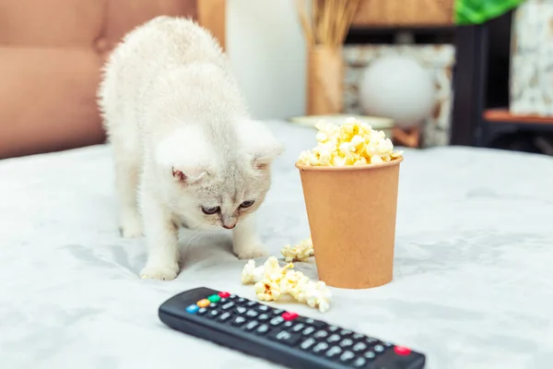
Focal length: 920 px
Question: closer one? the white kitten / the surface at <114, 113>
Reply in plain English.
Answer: The white kitten is in front.

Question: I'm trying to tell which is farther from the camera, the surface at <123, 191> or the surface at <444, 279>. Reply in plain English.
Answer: The surface at <123, 191> lies farther out.

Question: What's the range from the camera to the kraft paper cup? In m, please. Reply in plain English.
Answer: The depth is 0.750 m.

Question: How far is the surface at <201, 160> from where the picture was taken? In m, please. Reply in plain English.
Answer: Roughly 0.793 m from the viewpoint.

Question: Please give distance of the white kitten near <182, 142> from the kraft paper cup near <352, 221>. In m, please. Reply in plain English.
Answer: Best guess: 0.173 m.

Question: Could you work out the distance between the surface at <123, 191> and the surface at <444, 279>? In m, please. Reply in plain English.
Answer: Approximately 0.401 m.

